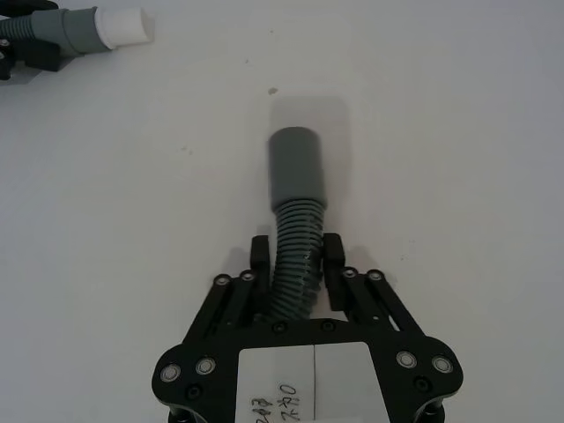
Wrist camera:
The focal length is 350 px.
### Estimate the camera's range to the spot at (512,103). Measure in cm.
~17.4 cm

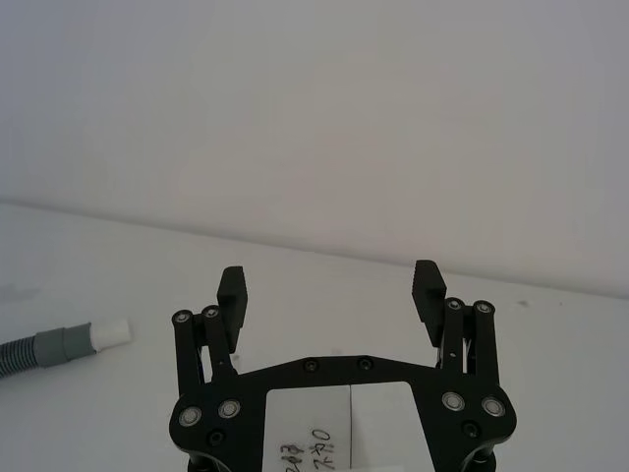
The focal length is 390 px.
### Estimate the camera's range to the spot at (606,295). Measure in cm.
~38.4 cm

